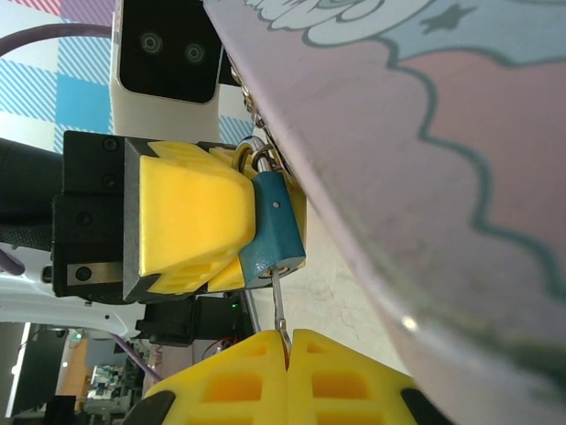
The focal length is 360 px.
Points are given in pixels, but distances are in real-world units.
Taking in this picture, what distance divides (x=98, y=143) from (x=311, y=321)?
0.254 meters

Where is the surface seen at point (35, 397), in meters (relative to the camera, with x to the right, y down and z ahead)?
(-0.672, 0.503, 0.958)

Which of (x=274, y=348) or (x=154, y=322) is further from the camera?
(x=154, y=322)

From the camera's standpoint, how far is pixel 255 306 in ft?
1.619

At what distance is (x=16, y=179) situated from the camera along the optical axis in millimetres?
188

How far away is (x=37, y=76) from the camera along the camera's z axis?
0.583m

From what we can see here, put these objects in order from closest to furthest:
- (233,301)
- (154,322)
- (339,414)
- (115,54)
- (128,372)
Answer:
(339,414) < (115,54) < (154,322) < (233,301) < (128,372)

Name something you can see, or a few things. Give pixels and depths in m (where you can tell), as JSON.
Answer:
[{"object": "thin dark key", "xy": [278, 305]}, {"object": "small teal padlock", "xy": [275, 226], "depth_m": 0.088}]

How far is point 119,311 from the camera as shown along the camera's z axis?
430 mm

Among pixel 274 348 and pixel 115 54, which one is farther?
pixel 115 54

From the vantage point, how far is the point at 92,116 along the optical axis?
24.97 inches

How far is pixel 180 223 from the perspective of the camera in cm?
9.6

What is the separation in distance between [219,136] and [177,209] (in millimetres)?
91

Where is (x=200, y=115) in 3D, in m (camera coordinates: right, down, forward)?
(-0.039, -0.045, 0.169)

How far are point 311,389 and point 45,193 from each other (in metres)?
0.193

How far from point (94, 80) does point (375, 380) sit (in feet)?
2.270

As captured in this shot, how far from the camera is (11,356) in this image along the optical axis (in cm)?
85.3

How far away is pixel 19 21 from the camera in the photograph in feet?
1.798
